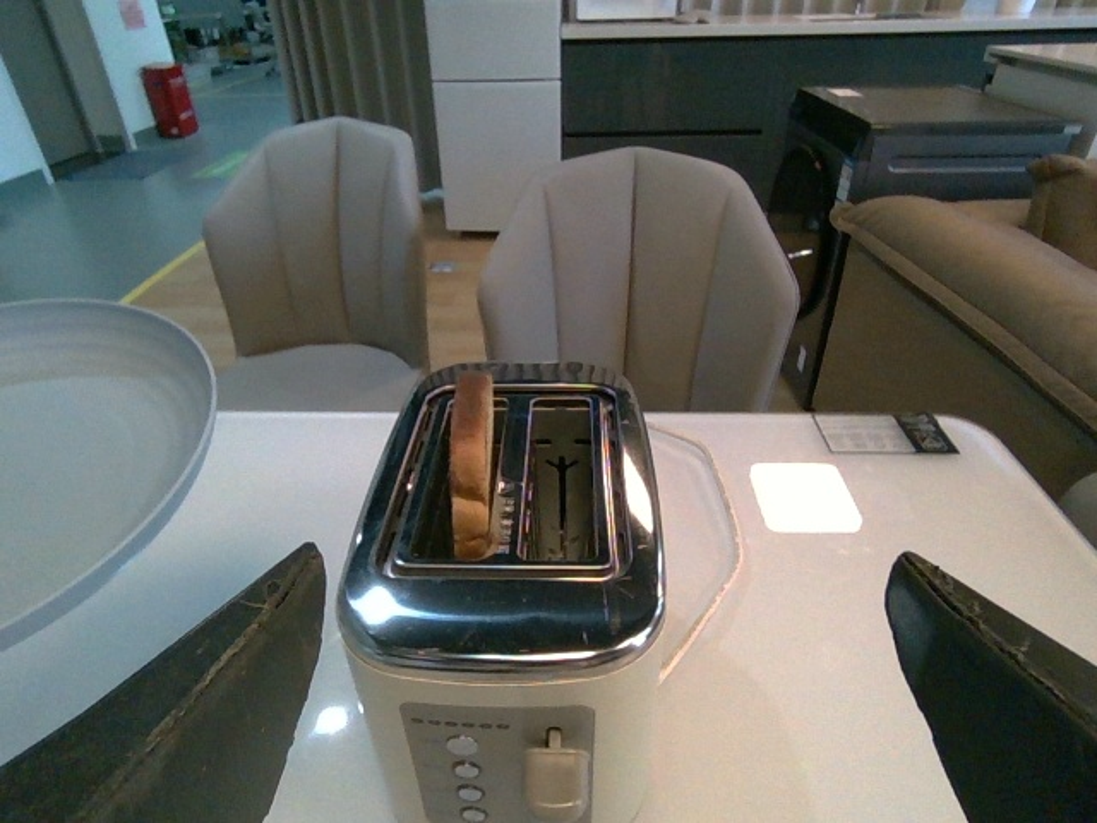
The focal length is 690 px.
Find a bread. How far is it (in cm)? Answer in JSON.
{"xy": [473, 460], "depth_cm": 32.8}
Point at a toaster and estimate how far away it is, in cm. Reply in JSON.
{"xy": [508, 669], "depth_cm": 27.0}
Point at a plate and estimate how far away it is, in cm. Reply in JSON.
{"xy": [86, 446], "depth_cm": 29.4}
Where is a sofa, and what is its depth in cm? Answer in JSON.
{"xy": [977, 292], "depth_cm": 125.0}
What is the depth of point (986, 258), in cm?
127.0
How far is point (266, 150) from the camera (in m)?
1.328
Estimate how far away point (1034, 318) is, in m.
1.117
